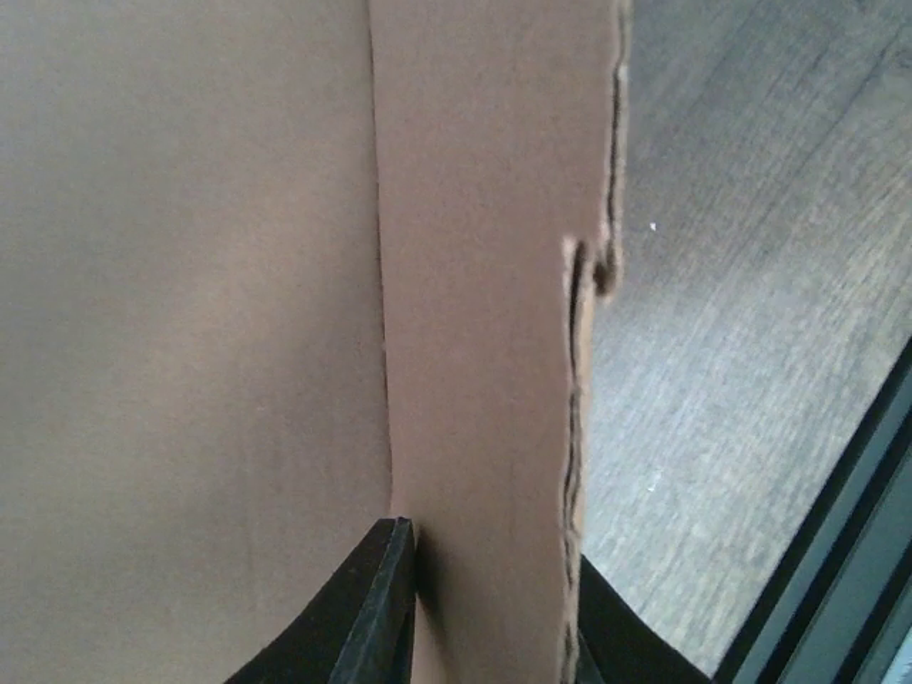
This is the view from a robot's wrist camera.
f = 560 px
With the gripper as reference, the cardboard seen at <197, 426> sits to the left.
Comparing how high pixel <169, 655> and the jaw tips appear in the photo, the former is lower.
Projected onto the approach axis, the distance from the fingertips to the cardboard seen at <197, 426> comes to 9.7 cm.
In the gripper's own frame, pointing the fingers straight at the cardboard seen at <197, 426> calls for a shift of 9.6 cm to the left and 3.8 cm down.
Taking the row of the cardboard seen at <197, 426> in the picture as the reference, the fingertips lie below it.
